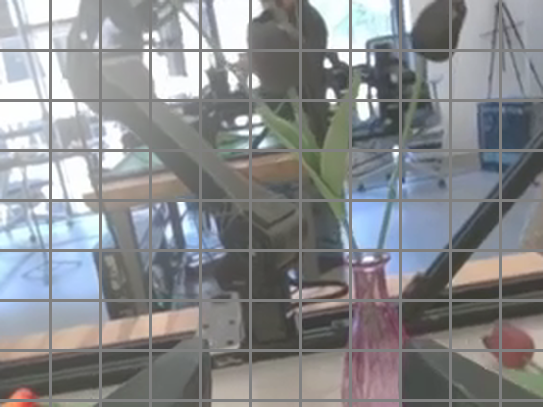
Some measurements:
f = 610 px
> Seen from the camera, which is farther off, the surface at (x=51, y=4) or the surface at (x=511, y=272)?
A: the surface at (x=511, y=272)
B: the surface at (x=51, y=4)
B
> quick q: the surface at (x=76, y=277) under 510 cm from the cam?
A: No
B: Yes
B
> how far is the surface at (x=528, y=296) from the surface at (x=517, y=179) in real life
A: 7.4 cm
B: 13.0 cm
B
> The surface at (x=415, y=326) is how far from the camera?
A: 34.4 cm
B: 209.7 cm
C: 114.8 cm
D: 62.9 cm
D
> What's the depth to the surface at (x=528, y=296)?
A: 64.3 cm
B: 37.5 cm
A
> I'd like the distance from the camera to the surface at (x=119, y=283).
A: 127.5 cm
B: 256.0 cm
B
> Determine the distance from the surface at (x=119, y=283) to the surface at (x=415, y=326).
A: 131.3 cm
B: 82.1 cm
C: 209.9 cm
C
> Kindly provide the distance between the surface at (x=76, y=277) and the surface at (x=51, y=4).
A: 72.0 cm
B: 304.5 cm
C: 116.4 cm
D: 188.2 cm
D
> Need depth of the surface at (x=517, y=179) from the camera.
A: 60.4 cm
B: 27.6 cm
A
